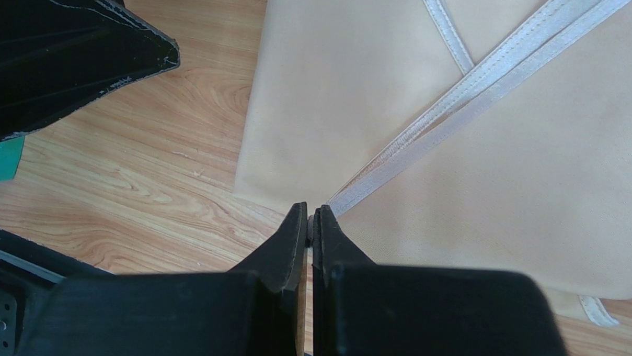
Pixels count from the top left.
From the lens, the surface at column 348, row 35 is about 20.3 centimetres away.
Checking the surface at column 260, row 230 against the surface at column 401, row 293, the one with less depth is the surface at column 401, row 293.
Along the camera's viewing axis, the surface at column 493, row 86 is 19.0 centimetres out.
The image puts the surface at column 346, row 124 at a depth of 21.2 centimetres.
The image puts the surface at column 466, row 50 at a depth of 19.0 centimetres.
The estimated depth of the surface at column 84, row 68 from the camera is 12.6 centimetres.
